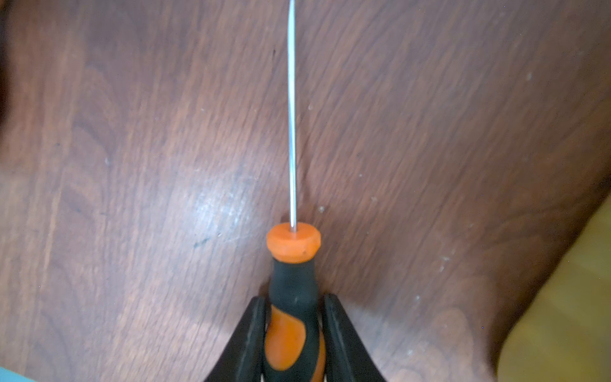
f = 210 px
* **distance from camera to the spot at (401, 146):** 8.0 cm
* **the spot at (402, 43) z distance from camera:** 7.2 cm
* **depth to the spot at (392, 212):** 8.5 cm
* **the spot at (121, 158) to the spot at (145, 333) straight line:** 7.6 cm
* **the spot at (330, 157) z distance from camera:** 8.1 cm
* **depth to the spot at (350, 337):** 6.2 cm
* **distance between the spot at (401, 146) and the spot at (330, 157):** 2.7 cm
